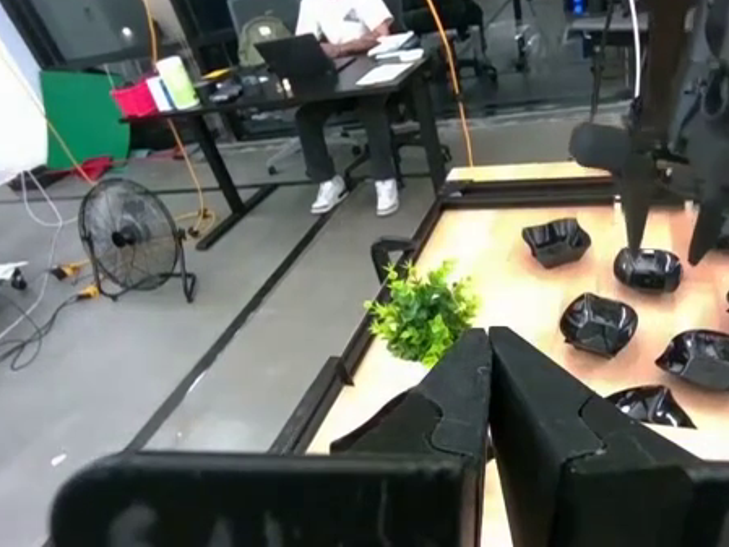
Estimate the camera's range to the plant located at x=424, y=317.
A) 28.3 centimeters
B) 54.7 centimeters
B
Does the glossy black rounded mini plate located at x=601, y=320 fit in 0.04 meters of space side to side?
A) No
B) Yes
A
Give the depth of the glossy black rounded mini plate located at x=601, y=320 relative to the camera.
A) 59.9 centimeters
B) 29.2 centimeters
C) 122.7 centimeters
A
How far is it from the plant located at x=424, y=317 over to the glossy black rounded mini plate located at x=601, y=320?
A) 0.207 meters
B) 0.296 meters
A
